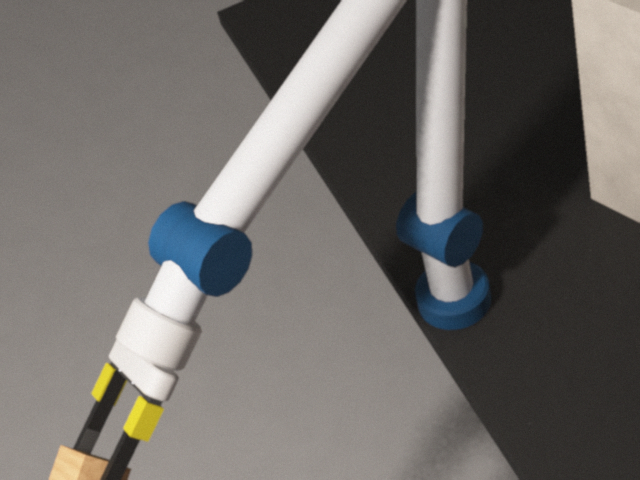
- spatial distance the surface at column 113, row 303 to the surface at column 484, row 275: 4 feet
- point-to-point distance the surface at column 36, row 374–the surface at column 436, row 294: 4 feet
- viewer distance to the surface at column 36, row 374: 9 feet
- line length the surface at column 301, row 369 to the surface at column 607, row 155: 3 feet
- the surface at column 113, row 303 rearward offset from the surface at column 607, row 155: 3 feet
- depth reading for the surface at column 484, row 275: 6 feet
- lens-to-surface at column 436, row 294 distance: 6 feet
- depth order the surface at column 301, row 369 vs the surface at column 477, row 123 - farther: the surface at column 301, row 369
